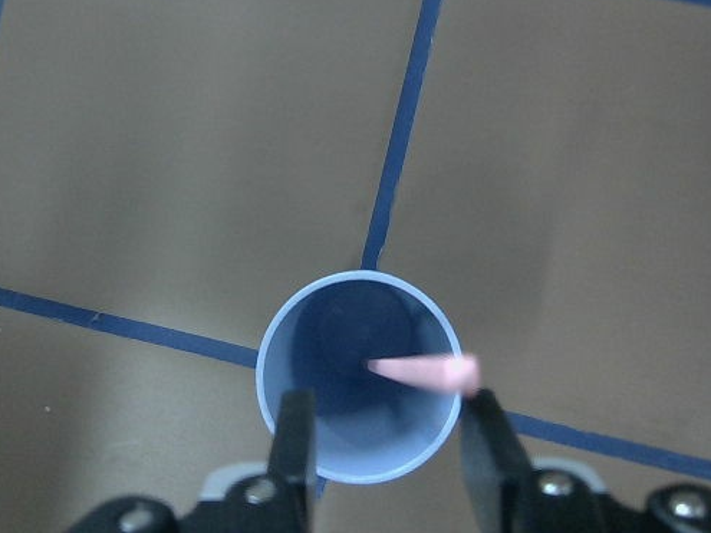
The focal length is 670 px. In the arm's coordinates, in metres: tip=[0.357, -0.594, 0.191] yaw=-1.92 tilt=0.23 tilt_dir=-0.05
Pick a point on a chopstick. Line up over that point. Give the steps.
Chopstick: at (430, 374)
Where the gripper would land: (388, 337)
Error right in the picture ≈ 0.019 m
Error up in the picture ≈ -0.010 m
Picture right, in the arm's axes = (cos(yaw), sin(yaw)) = (cos(-1.92), sin(-1.92)) = (-0.342, -0.940)
Picture up, in the arm's axes = (-sin(yaw), cos(yaw)) = (0.940, -0.342)
Move = error right · picture right + error up · picture up = 0.019 · (-0.342, -0.940) + (-0.010) · (0.940, -0.342) = (-0.016, -0.014) m
Target = tip + move = (0.357, -0.594) + (-0.016, -0.014) = (0.341, -0.608) m
Distance to move = √((-0.016)² + (-0.014)²) = 0.021 m
Lined up already (within 0.02 m)? 0.021 ≥ 0.02, so no
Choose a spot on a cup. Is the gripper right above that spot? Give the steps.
Cup: at (336, 410)
Where the gripper would land: (388, 337)
Error right in the picture ≈ -0.025 m
Error up in the picture ≈ -0.029 m
Picture right, in the arm's axes = (cos(yaw), sin(yaw)) = (cos(-1.92), sin(-1.92)) = (-0.342, -0.940)
Picture up, in the arm's axes = (-sin(yaw), cos(yaw)) = (0.940, -0.342)
Move = error right · picture right + error up · picture up = -0.025 · (-0.342, -0.940) + (-0.029) · (0.940, -0.342) = (-0.019, 0.033) m
Target = tip + move = (0.357, -0.594) + (-0.019, 0.033) = (0.338, -0.561) m
Distance to move = √((-0.019)² + 0.033²) = 0.038 m
Lined up (within 0.02 m)? 0.038 ≥ 0.02, so no
